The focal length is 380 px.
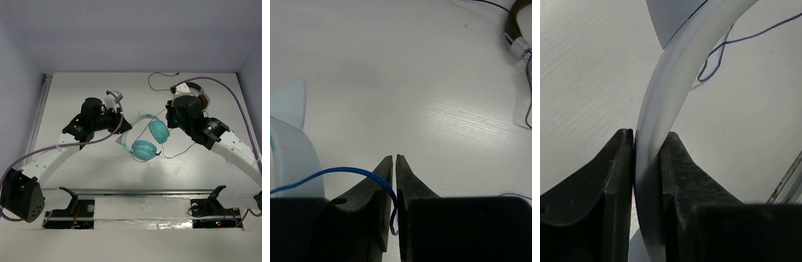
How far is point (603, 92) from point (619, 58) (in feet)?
0.121

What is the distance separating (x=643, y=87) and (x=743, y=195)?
0.517ft

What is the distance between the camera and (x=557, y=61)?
0.320 metres

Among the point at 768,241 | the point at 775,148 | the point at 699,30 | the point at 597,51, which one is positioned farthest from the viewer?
the point at 775,148

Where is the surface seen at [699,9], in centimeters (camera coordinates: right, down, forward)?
(0.9, -3.9, 12.0)

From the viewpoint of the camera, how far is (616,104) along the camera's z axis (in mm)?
346

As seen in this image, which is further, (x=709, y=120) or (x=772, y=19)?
(x=772, y=19)

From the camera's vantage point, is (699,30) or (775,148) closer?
(699,30)

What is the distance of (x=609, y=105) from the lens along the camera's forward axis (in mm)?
342

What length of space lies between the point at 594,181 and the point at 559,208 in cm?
1.9

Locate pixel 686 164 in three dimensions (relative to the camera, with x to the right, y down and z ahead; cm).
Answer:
(0.4, 0.9, 10.6)

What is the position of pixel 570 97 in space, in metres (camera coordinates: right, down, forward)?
(-0.086, -0.029, 0.324)

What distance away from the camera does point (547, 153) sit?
0.312 meters

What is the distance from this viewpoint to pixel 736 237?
3.3 centimetres

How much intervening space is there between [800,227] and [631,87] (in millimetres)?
328

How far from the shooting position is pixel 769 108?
1.450 feet

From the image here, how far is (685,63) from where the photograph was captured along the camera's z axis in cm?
12.0

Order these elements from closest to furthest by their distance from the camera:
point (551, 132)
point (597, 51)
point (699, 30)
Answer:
point (699, 30), point (551, 132), point (597, 51)

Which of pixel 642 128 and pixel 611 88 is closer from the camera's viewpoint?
pixel 642 128

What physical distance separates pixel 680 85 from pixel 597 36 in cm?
24.0

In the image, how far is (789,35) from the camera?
1.539 feet

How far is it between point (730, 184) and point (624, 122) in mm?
133

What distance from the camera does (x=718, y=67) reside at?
40.8 cm
